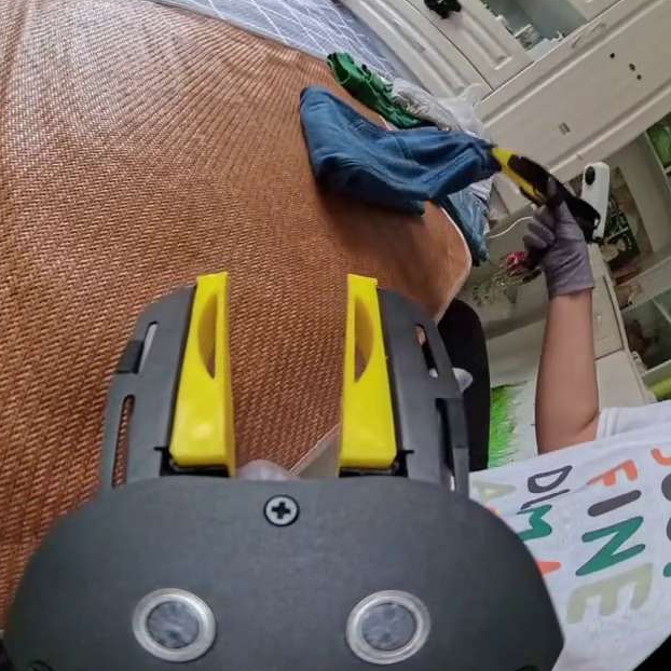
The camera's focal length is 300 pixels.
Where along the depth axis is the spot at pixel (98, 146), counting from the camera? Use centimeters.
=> 17.8 cm.
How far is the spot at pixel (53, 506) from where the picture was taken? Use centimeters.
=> 11.6 cm.
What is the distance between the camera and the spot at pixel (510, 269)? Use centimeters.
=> 145.5 cm.
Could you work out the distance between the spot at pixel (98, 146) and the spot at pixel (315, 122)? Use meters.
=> 0.354 m.
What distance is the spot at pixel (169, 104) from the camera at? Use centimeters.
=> 24.8 cm.
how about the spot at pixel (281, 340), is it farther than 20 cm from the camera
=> Yes.
